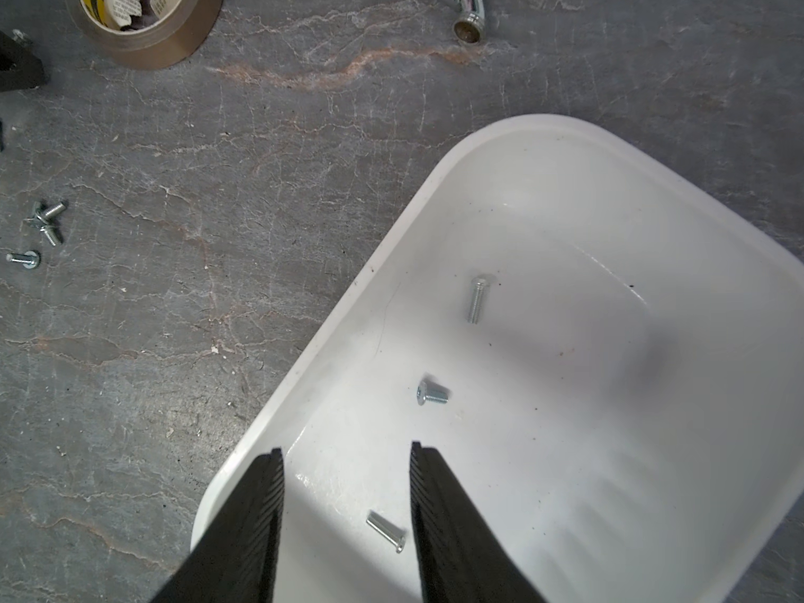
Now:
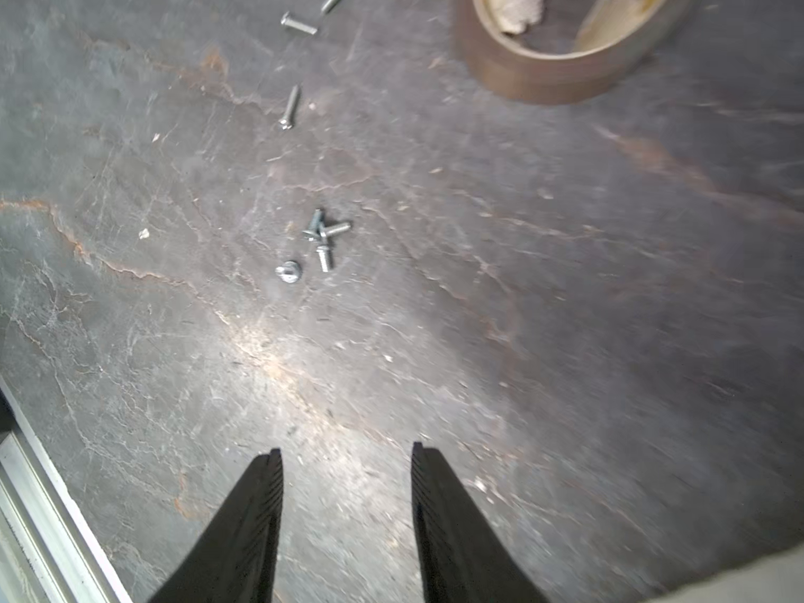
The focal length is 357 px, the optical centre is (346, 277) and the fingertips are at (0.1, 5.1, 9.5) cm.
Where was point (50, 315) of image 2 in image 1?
out of view
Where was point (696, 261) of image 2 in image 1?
[290, 128]
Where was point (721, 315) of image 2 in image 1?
[315, 155]
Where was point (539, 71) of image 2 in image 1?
[140, 41]
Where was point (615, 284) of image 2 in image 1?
[251, 163]
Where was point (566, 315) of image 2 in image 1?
[228, 199]
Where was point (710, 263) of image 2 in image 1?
[298, 125]
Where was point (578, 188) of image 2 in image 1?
[208, 112]
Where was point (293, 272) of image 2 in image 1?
[34, 259]
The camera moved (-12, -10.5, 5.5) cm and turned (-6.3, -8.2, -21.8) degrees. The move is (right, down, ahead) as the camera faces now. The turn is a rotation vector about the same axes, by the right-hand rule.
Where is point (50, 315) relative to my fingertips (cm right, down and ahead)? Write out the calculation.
Match in image 1: out of view, so can't triangulate
Estimated depth ~ 24.4 cm
Right of the camera = (x - centre x) * depth / focal length = (50 - 346) * 24.4 / 357 = -20.2 cm
Down from the camera = (y - centre y) * depth / focal length = (315 - 277) * 24.4 / 357 = 2.6 cm
Offset = (right, down, depth) - fingertips = (-20.2, 2.6, 24.4) - (0.1, 5.1, 9.5) = (-20.3, -2.5, 14.9) cm
If I closed now, would that point be between the fingertips? no
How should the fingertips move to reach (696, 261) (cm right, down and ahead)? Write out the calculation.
Match in image 1: (290, 128)
Lens distortion: small
Corrected for the turn = (290, 128) rotated by (6.3, 8.2, 21.8) degrees = (409, 79)
Shift in x = 409 - 696 = -287 px
Pixels from centre = 409 - 346 = 63 px
Depth = (focal length * move right - pixels from centre * move ahead) / shift = (357 * (-12) - 63 * 5.5) / (-287) = (-4284 - 346.5) / (-287) = -4630.5 / (-287) = 16.1 cm
Right of the camera = (x - centre x) * depth / focal length = (696 - 346) * 16.1 / 357 = 15.8 cm
Down from the camera = (y - centre y) * depth / focal length = (261 - 277) * 16.1 / 357 = -0.7 cm
Offset = (right, down, depth) - fingertips = (15.8, -0.7, 16.1) - (0.1, 5.1, 9.5) = (15.7, -5.8, 6.6) cm
If I closed now, would that point be between the fingertips? no
